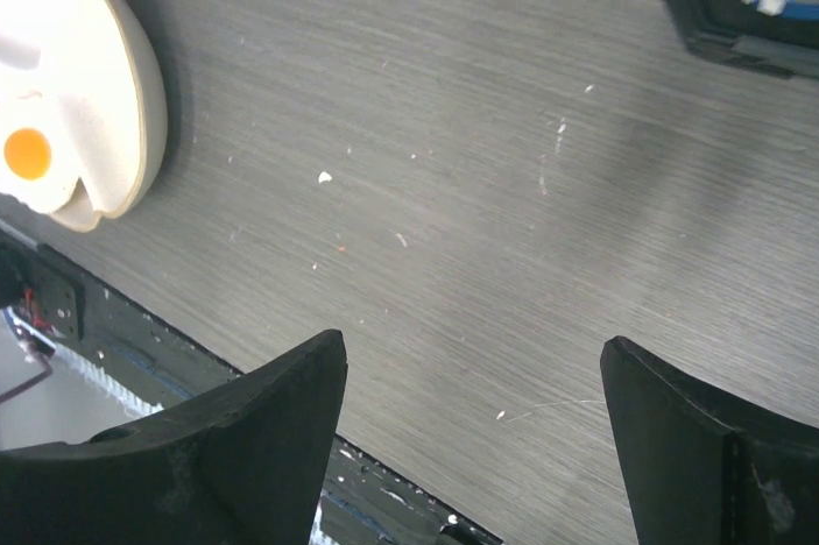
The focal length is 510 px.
Which half of the photo could you skip when looking for the fried egg at column 36, row 175, right or left?
Answer:
right
If a grasp were aimed at the exact centre of this view, on which side of the fried egg at column 36, row 175 would the gripper close, right or left?
Answer:
right
